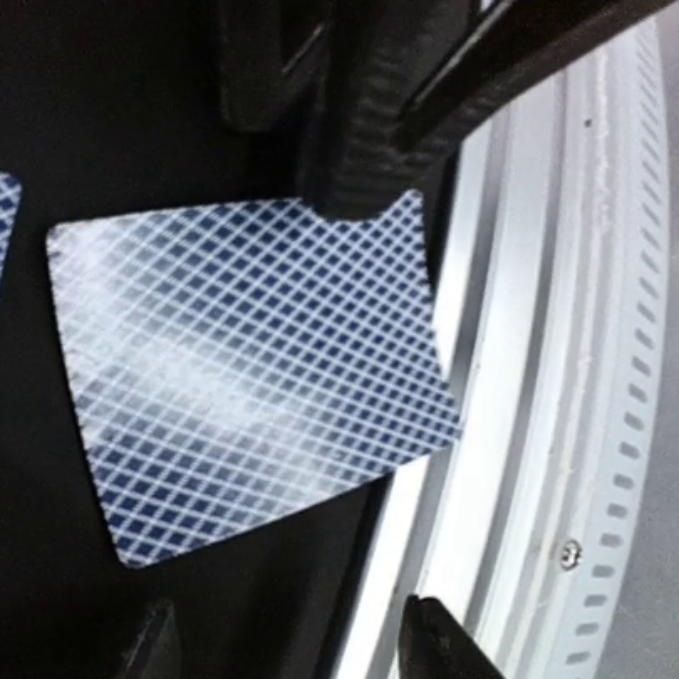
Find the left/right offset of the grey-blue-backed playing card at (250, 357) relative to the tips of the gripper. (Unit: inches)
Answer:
0.3 inches left
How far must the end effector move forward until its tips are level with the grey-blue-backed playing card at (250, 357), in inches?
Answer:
about 1.4 inches
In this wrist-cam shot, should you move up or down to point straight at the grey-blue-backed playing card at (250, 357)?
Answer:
up
